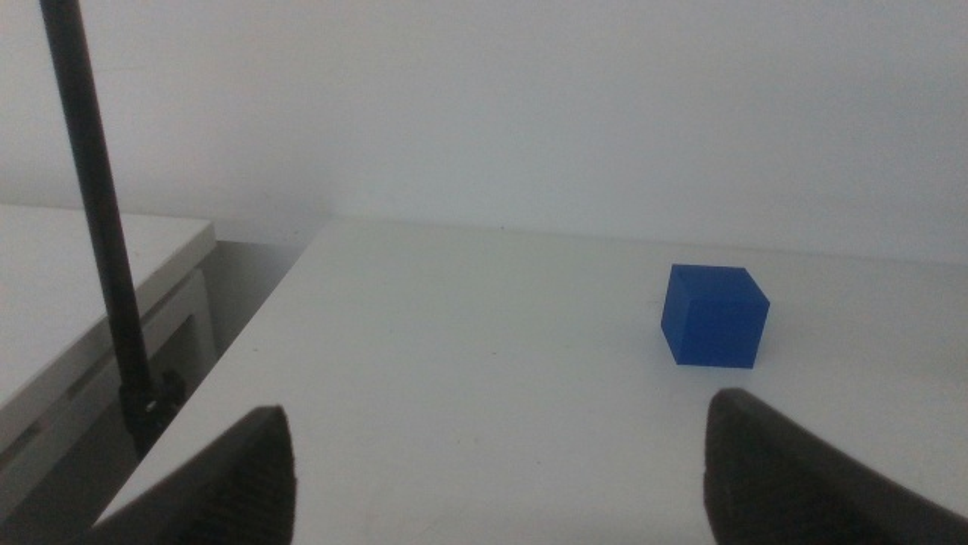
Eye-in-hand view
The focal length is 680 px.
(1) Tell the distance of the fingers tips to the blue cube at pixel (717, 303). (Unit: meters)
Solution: 0.35
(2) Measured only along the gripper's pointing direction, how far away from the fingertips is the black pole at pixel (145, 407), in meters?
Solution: 0.32
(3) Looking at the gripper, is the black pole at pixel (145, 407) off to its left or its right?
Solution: left
